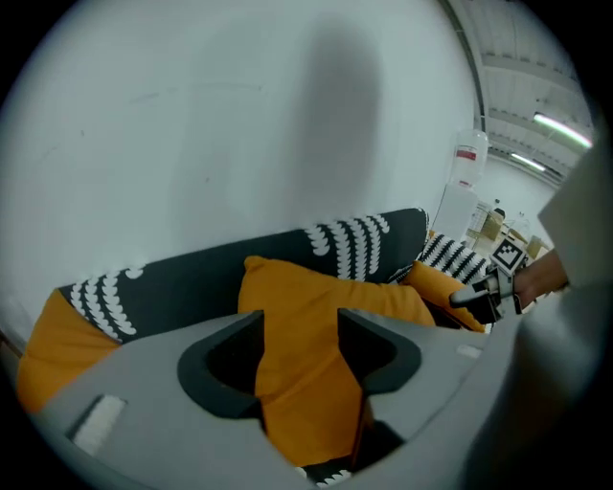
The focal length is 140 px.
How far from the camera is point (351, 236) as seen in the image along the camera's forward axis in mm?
387

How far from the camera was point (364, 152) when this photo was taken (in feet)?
1.14

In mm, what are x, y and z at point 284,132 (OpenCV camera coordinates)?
(-41, -219, 239)

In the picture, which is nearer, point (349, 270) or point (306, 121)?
point (306, 121)

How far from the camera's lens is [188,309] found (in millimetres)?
221

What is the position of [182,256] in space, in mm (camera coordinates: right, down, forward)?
(-242, 23, 233)

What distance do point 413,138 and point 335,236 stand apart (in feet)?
1.77

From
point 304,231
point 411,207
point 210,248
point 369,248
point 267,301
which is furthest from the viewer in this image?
point 411,207

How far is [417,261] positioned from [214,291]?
729 mm

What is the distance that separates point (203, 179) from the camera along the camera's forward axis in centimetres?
21.0

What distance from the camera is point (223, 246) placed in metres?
0.27

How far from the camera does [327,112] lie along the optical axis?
252mm

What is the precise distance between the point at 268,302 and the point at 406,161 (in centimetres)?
66.8

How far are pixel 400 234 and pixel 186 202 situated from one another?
67.7 centimetres

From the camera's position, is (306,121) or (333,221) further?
(333,221)

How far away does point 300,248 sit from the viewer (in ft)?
1.06

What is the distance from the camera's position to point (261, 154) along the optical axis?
0.792 feet
